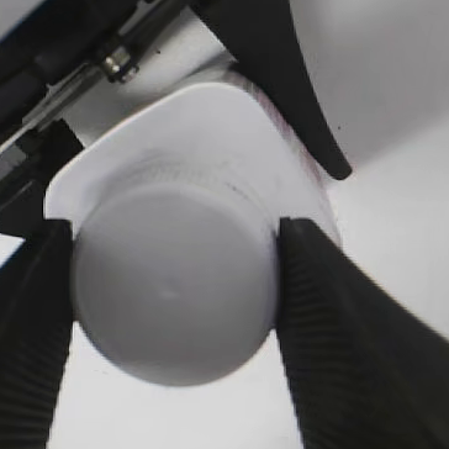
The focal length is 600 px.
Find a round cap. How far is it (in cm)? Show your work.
Position in the image: (170, 285)
Edge pixels: (170, 177), (180, 385)
Size in the image = √((180 − 170)² + (385 − 177)²) = 208 px
Real size ≈ 3.7 cm
Depth = focal length × real size ÷ size in the image = 600 × 3.7 ÷ 208 = 10.7 cm
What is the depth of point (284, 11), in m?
0.156
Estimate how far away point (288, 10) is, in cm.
15.6
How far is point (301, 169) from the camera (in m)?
0.131
